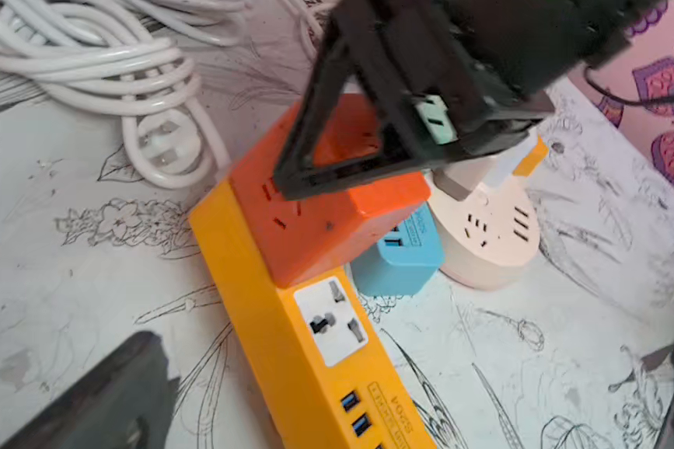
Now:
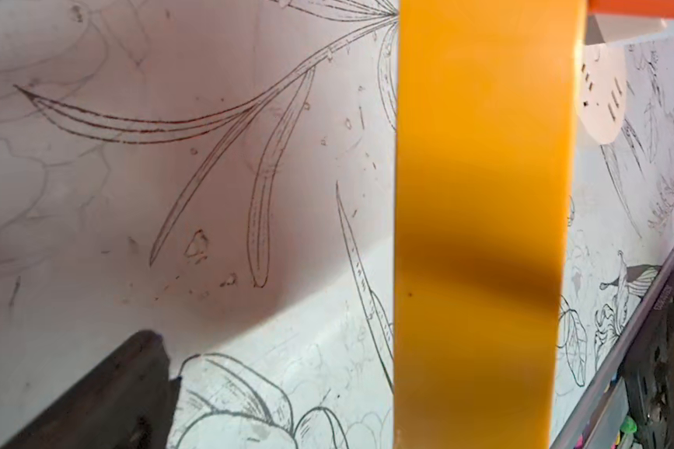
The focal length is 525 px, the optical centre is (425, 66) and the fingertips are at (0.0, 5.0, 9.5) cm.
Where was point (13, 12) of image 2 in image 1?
[5, 405]
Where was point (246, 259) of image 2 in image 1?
out of view
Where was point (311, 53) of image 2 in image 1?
[220, 331]
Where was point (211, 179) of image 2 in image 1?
out of view
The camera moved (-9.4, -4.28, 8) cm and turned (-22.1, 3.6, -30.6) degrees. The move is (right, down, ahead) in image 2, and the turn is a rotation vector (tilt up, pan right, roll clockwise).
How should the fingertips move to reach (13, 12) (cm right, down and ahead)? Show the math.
Same point in image 1: (5, 405)
Lens distortion: small
Corrected for the turn = (5, 405) rotated by (22.1, -3.6, 30.6) degrees = (-76, -63)
Shift in x = -76 - 13 = -89 px
Pixels from centre = -76 - 425 = -501 px
Depth = (focal length * move right - pixels from centre * move ahead) / shift = (525 * (-9.4) - (-501) * 8) / (-89) = (-4935 - (-4008)) / (-89) = -927 / (-89) = 10.4 cm
Right of the camera = (x - centre x) * depth / focal length = (13 - 425) * 10.4 / 525 = -8.2 cm
Down from the camera = (y - centre y) * depth / focal length = (12 - 66) * 10.4 / 525 = -1.1 cm
From the fingertips = (right, down, depth) - fingertips = (-8.2, -1.1, 10.4) - (0.0, 5.0, 9.5) = (-8.2, -6.1, 0.9) cm
Is that point where the fingertips would close? no
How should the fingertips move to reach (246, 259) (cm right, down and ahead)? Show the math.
Same point in image 1: out of view, so can't triangulate
Depth ~ 14.6 cm
Right of the camera ~ -5.0 cm
Down from the camera ~ 5.0 cm
From the fingertips = (right, down, depth) - fingertips = (-5.0, 5.0, 14.6) - (0.0, 5.0, 9.5) = (-5.0, 0.0, 5.1) cm
Is that point where the fingertips would close? no
